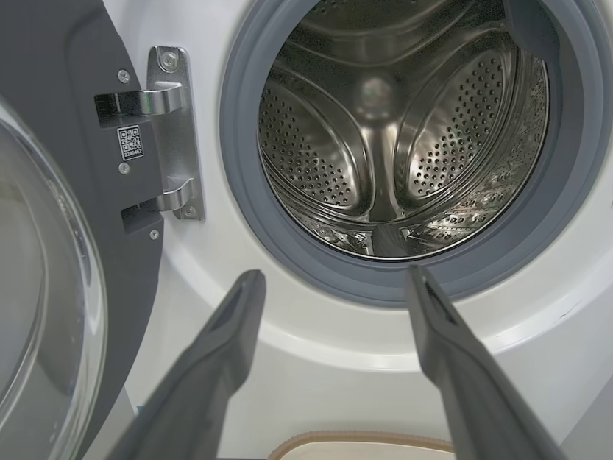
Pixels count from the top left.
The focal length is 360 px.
1. the depth at the drum at pixel 391,113?
approximately 23.0 inches
2. Check whether point 343,199 lies at a greater depth than point 393,104.
yes
3. Checking: how far is point 480,282 from my camera right now?
approximately 14.0 inches
4. From this vantage point, how far off is point 82,11?
approximately 7.5 inches
5. Between the drum at pixel 391,113 and point 480,282, what's the distance?
approximately 13.3 inches
